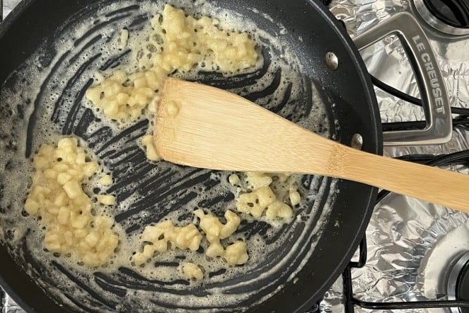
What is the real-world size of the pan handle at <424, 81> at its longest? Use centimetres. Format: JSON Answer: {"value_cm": 9.3}
